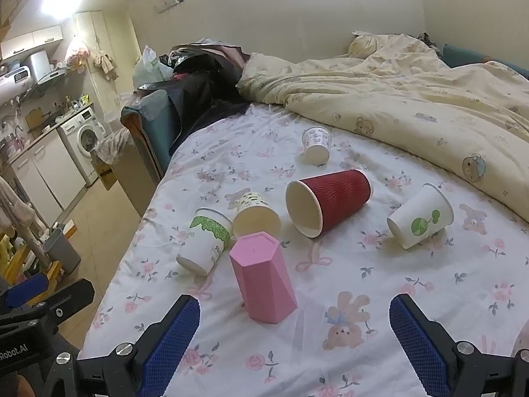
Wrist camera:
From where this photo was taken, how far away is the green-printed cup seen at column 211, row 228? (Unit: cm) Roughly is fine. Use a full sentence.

The range from the camera to the green-printed cup seen at column 211, row 228 is 34 centimeters.

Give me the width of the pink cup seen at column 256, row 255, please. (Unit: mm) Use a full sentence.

To grasp the pink cup seen at column 256, row 255, the gripper must open about 54 millimeters.

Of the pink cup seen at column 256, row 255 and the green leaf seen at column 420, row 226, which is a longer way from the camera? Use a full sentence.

Measured from the camera, the farther of the pink cup seen at column 256, row 255 and the green leaf seen at column 420, row 226 is the green leaf.

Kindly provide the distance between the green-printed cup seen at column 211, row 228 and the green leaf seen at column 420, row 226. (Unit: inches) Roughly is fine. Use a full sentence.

The direct distance between the green-printed cup seen at column 211, row 228 and the green leaf seen at column 420, row 226 works out to 11 inches.

